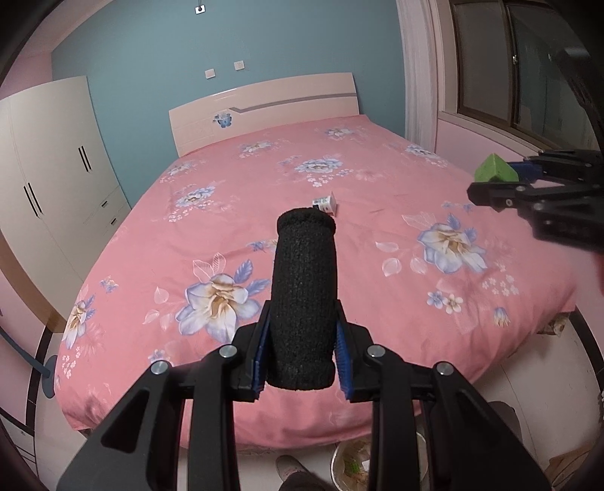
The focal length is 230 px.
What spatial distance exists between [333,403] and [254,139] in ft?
5.99

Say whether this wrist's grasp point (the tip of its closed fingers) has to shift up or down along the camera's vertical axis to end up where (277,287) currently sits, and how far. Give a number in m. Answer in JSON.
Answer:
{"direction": "up", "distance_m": 0.018}

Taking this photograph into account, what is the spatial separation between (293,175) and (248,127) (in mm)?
1275

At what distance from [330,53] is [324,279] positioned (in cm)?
237.2

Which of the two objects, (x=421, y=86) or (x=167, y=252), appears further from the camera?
(x=421, y=86)

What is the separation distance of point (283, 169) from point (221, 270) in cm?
68.1

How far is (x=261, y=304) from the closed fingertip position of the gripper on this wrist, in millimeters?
364

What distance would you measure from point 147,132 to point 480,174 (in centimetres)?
258.0

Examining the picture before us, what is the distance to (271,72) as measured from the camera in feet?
5.35

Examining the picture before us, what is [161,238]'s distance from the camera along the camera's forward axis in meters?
0.76

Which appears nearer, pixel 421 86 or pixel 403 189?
pixel 403 189

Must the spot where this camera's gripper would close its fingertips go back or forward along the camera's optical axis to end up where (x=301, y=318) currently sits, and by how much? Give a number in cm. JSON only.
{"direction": "back", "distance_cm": 3.7}

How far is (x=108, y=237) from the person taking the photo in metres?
1.70

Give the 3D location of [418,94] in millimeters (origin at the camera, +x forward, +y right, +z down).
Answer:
(1579, 1055, -1438)

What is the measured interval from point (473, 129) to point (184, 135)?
250.8cm

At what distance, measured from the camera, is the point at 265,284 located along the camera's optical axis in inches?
20.57

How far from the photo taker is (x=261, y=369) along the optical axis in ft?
0.26

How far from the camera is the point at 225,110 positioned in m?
1.74

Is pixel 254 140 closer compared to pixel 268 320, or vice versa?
pixel 268 320

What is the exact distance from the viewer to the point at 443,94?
1392 mm

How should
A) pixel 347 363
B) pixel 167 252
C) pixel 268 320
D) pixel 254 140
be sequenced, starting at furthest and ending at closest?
1. pixel 254 140
2. pixel 167 252
3. pixel 268 320
4. pixel 347 363

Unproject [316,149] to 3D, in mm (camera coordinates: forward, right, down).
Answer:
(1264, 69, -595)

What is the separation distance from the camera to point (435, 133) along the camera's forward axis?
1695 mm

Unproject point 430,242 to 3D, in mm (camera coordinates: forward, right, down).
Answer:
(544, 330, -23)

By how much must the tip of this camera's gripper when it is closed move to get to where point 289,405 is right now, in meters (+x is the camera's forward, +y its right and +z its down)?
(0.192, -0.024, 0.222)

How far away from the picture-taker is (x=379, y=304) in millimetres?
439

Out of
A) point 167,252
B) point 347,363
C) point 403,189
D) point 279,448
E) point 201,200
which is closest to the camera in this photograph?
point 347,363
